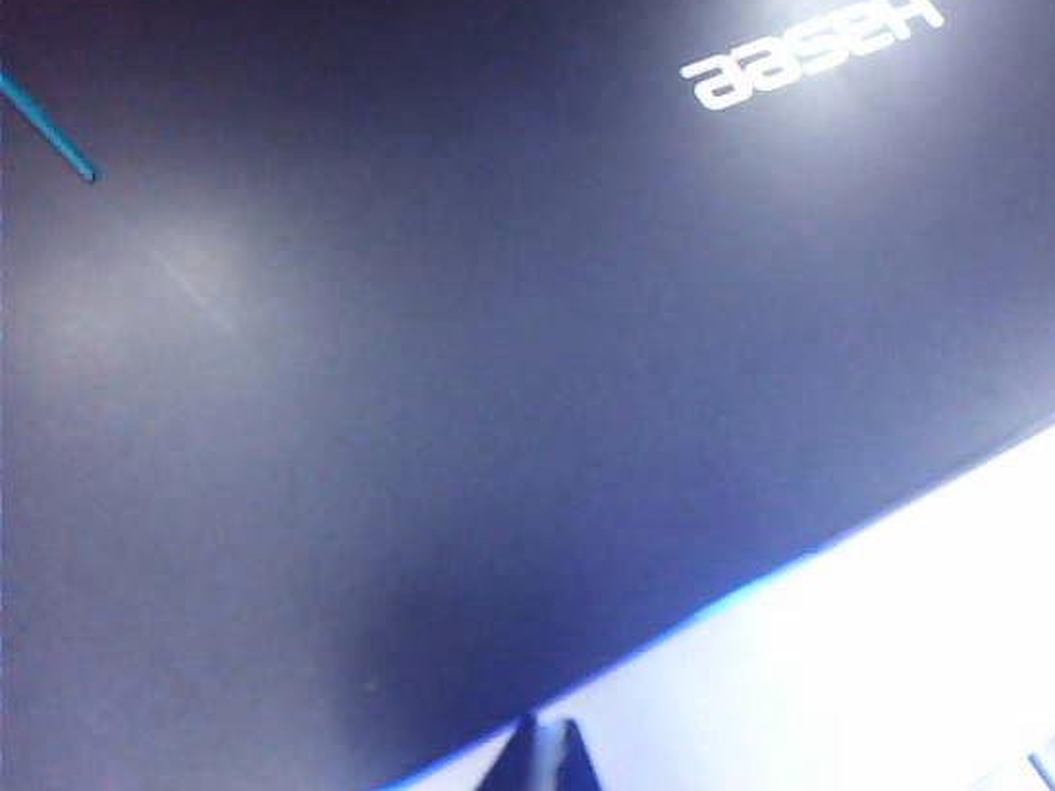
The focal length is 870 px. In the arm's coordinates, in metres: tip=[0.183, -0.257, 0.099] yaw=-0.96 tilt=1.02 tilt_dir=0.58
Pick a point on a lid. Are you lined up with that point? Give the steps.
Lid: at (485, 298)
Going straight down, the gripper lands at: (549, 736)
Gap right in the picture ~ -0.013 m
Gap up in the picture ~ 0.062 m
Picture right, in the arm's axes = (cos(yaw), sin(yaw)) = (cos(-0.96), sin(-0.96)) = (0.574, -0.819)
Picture up, in the arm's axes = (-sin(yaw), cos(yaw)) = (0.819, 0.574)
Move = gap right * picture right + gap up * picture up = -0.013 * (0.574, -0.819) + 0.062 * (0.819, 0.574) = (0.043, 0.046) m
Target = tip + move = (0.183, -0.257) + (0.043, 0.046) = (0.226, -0.211) m
Length of the move = sqrt(0.043**2 + 0.046**2) = 0.063 m
Lined up (within 0.02 m)? 0.063 >= 0.02, so no
